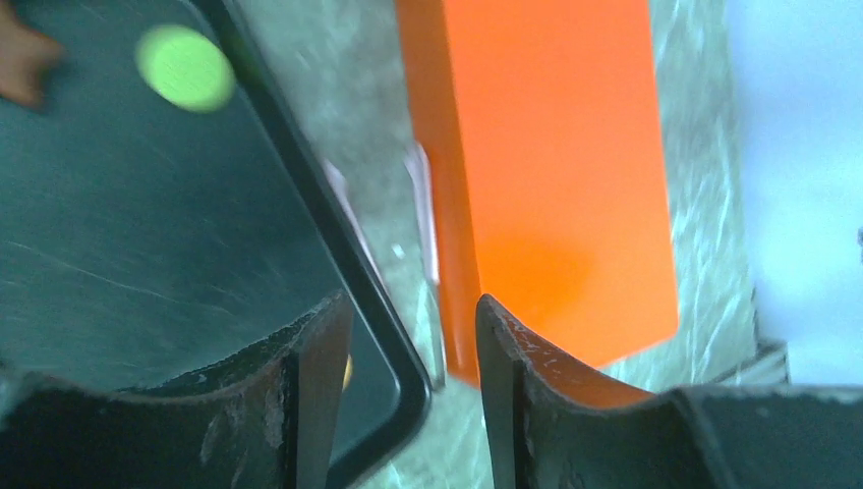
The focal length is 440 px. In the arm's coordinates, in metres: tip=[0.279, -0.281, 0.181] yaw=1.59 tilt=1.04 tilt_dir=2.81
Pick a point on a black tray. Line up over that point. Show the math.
Black tray: at (178, 241)
Going straight down, the gripper lands at: (296, 285)
Offset right in the image ≈ -0.071 m
Offset up in the image ≈ 0.026 m
Image right, in the arm's axes = (cos(yaw), sin(yaw)) = (cos(1.59), sin(1.59)) = (-0.019, 1.000)
Image up, in the arm's axes = (-sin(yaw), cos(yaw)) = (-1.000, -0.019)
Move = offset right × image right + offset up × image up = -0.071 × (-0.019, 1.000) + 0.026 × (-1.000, -0.019) = (-0.025, -0.071) m
New position = tip + move = (0.279, -0.281) + (-0.025, -0.071) = (0.254, -0.352) m
Length of the move = √((-0.025)² + (-0.071)²) = 0.075 m
Lined up before moving (within 0.02 m)? 0.075 ≥ 0.02, so no
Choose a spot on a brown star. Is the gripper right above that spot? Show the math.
Brown star: at (31, 51)
Going straight down, the gripper lands at: (296, 285)
Offset right in the image ≈ -0.136 m
Offset up in the image ≈ 0.115 m
Image right, in the arm's axes = (cos(yaw), sin(yaw)) = (cos(1.59), sin(1.59)) = (-0.019, 1.000)
Image up, in the arm's axes = (-sin(yaw), cos(yaw)) = (-1.000, -0.019)
Move = offset right × image right + offset up × image up = -0.136 × (-0.019, 1.000) + 0.115 × (-1.000, -0.019) = (-0.112, -0.138) m
New position = tip + move = (0.279, -0.281) + (-0.112, -0.138) = (0.167, -0.419) m
Length of the move = √((-0.112)² + (-0.138)²) = 0.178 m
Lined up (within 0.02 m)? 0.178 ≥ 0.02, so no
